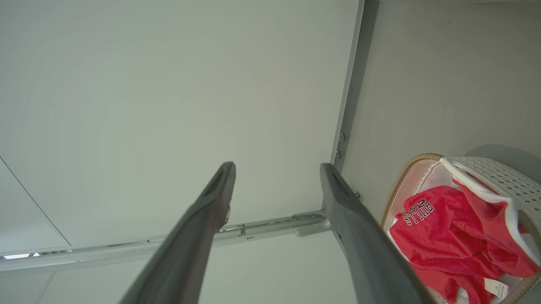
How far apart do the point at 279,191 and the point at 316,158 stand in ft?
0.784

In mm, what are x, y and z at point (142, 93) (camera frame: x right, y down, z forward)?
(-404, -234, 640)

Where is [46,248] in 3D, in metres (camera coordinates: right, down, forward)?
(-1.016, 0.370, 0.873)

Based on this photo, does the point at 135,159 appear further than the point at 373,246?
Yes

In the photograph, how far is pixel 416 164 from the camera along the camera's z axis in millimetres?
402

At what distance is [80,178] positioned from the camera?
0.747 m

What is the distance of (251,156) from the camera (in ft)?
2.812

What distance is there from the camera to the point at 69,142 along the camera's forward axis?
664 millimetres

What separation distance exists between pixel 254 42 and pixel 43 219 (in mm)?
1067

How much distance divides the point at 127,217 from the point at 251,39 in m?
0.889

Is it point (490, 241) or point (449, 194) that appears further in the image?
point (449, 194)

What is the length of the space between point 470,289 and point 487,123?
315mm

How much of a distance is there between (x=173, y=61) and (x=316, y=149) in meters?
0.615

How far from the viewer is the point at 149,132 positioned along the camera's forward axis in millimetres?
710

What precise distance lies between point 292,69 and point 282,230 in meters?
0.703

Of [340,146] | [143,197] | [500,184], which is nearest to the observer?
[500,184]

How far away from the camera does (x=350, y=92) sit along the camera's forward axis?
33.67 inches

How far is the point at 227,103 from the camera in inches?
28.25

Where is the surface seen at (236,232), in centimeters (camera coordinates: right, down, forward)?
(-16.9, 31.8, 100.3)

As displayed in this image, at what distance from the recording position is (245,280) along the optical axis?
795 millimetres

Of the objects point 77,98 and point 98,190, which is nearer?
point 77,98

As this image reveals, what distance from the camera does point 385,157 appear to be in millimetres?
705

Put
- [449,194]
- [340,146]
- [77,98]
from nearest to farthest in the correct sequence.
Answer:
[449,194] → [77,98] → [340,146]
